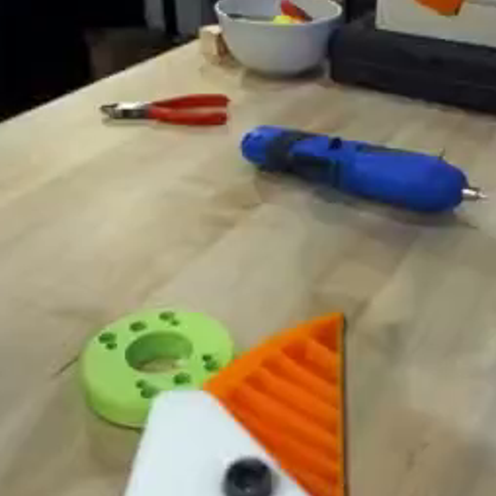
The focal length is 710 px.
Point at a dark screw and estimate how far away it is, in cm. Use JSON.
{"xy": [250, 477], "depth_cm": 13.3}
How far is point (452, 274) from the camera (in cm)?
52.6
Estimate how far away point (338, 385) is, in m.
0.168
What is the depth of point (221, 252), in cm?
53.9
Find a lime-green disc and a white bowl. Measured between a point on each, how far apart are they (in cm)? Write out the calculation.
Lime-green disc: pixel (159, 352), depth: about 42.9 cm
White bowl: pixel (280, 49), depth: about 82.5 cm
Difference in the image plane: about 33.1 cm
Depth difference = 82.5 - 42.9 = 39.6 cm
Total distance = sqrt(difference in the image plane^2 + depth difference^2) = sqrt(33.1^2 + 39.6^2) = 51.6 cm
